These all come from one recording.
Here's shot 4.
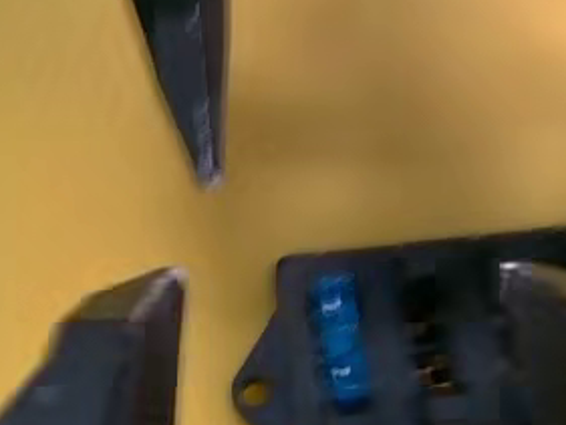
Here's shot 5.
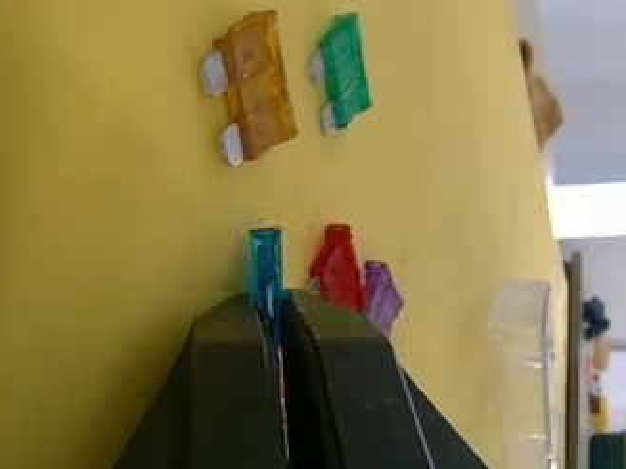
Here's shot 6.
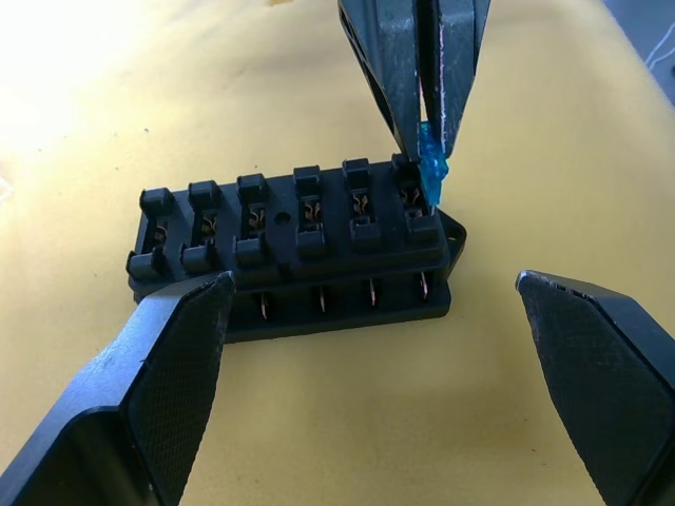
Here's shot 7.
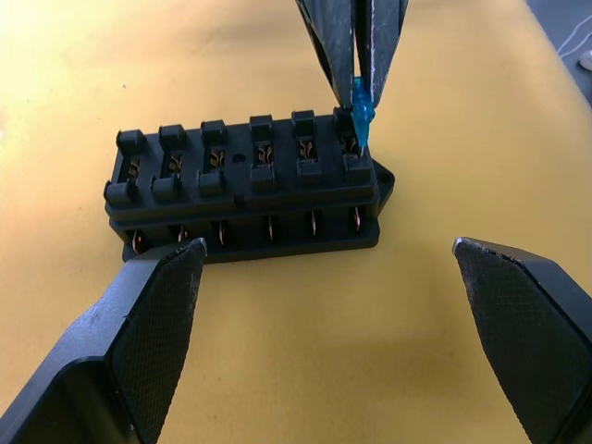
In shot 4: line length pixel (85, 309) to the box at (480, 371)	7.5 centimetres
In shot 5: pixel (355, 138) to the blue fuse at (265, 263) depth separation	6.2 centimetres
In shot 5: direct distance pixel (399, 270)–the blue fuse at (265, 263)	9.4 centimetres
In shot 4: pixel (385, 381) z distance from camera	13.1 centimetres
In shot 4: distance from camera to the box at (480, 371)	13.1 centimetres
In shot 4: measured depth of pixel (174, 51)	13.2 centimetres
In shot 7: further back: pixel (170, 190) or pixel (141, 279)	Pixel (170, 190)
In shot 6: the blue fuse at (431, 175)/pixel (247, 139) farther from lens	Pixel (247, 139)
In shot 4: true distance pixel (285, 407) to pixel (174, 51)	6.6 centimetres
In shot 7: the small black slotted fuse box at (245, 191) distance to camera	11.8 centimetres
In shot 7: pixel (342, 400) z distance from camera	11.0 centimetres
